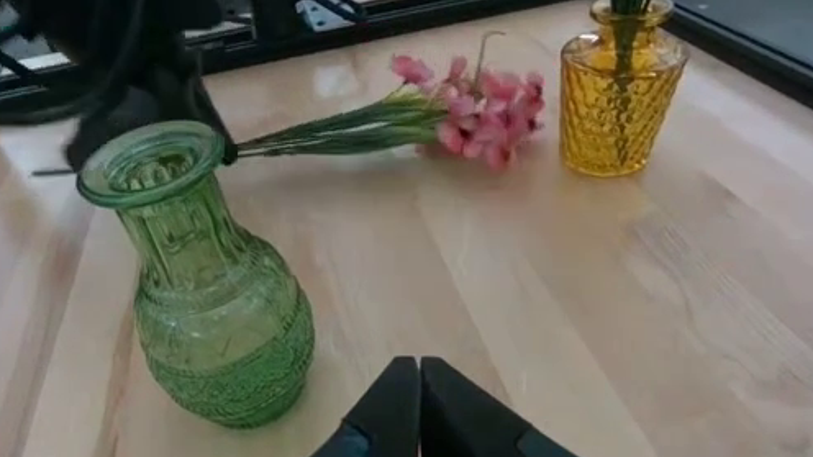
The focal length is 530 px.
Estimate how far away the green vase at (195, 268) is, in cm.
22.3
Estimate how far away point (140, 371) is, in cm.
28.7
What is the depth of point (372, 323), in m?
0.291
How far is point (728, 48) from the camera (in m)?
0.450
